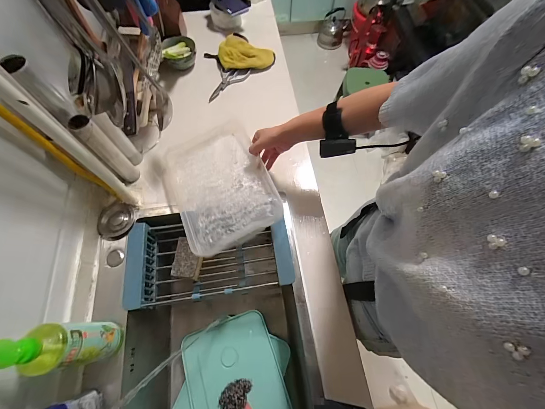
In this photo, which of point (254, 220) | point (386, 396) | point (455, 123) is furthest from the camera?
point (386, 396)

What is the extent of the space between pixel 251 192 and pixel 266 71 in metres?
0.495

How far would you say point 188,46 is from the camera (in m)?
0.850

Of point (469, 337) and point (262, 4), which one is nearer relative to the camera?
point (469, 337)

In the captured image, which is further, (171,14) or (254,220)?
(171,14)

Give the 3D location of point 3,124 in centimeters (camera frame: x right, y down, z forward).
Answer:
(-43.8, -13.1, 40.0)

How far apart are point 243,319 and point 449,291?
1.795 feet

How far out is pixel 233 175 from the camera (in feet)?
1.959

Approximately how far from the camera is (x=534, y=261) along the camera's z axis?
0.167 m

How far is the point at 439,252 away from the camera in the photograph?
232 mm

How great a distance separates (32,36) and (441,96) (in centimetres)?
77.1

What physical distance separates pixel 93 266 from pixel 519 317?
687 mm

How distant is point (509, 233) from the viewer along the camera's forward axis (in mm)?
183

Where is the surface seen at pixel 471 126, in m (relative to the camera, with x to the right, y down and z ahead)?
(0.180, -0.070, 0.223)

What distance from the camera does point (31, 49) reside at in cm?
53.0

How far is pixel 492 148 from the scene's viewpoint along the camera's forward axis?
19.7cm

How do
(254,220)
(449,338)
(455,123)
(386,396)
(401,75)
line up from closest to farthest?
(449,338)
(455,123)
(254,220)
(386,396)
(401,75)

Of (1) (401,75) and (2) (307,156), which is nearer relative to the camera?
(2) (307,156)

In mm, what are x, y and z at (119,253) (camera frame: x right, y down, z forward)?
(-354, 113, 568)

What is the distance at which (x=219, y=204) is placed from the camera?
57.5 cm

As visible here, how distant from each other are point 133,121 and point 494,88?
2.261 ft

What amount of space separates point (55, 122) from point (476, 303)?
22.59 inches

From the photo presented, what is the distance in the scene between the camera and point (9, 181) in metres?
0.395
